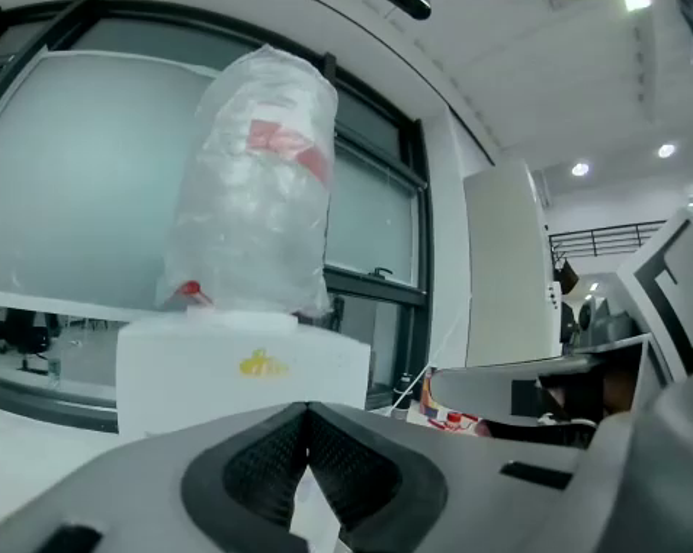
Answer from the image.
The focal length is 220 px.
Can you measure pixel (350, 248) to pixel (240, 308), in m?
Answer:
0.936 meters
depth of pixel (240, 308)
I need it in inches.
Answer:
10.1 inches
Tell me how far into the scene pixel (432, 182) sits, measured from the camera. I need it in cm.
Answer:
157.4 centimeters
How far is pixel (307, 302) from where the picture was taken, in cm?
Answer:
35.1 centimeters
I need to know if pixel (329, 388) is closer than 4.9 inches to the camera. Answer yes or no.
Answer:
no
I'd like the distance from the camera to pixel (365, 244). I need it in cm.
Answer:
123.4 centimeters
